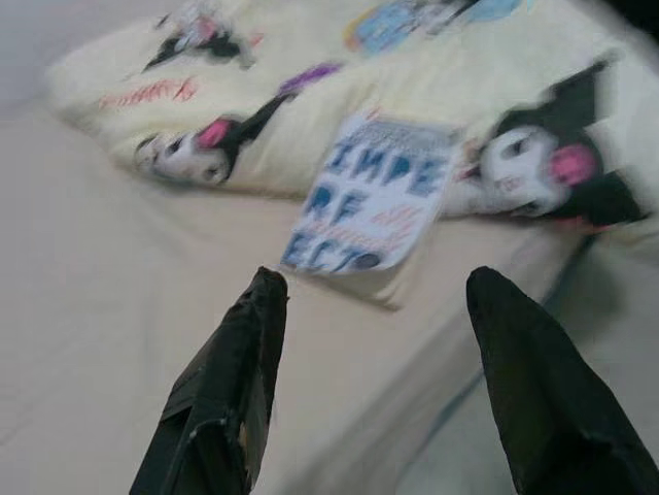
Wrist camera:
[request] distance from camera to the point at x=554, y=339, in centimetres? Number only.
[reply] 7.5
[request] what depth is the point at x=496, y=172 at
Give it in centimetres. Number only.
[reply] 44.3
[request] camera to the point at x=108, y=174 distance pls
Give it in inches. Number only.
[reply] 24.2
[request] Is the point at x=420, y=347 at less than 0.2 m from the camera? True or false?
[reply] false
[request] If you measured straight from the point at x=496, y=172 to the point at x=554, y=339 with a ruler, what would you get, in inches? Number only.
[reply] 15.8
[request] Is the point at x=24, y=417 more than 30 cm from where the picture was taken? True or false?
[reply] true
